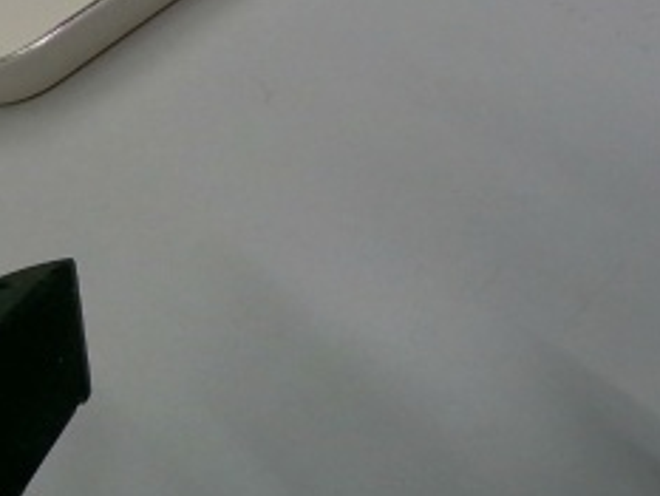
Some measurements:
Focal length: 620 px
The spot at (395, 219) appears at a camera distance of 0.141 meters.
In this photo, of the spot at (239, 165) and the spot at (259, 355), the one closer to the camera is the spot at (259, 355).
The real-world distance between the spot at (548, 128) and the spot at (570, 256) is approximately 0.037 meters.
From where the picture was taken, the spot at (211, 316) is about 0.132 meters away.
